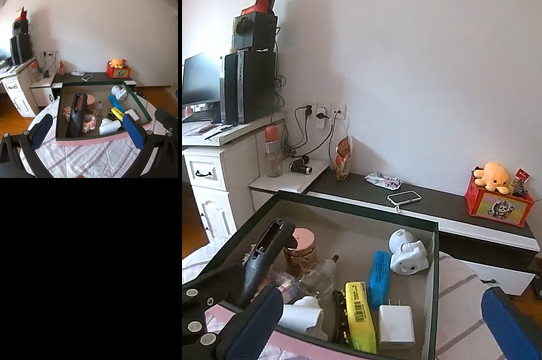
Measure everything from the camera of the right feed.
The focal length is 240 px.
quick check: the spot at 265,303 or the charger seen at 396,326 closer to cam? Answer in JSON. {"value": "spot at 265,303"}
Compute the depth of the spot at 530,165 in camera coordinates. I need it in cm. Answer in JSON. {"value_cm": 107.1}
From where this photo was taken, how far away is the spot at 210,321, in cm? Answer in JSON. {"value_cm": 21.3}
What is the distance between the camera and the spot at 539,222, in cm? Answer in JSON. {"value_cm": 116.7}
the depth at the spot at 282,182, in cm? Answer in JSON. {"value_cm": 112.7}
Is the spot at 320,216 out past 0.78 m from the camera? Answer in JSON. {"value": false}
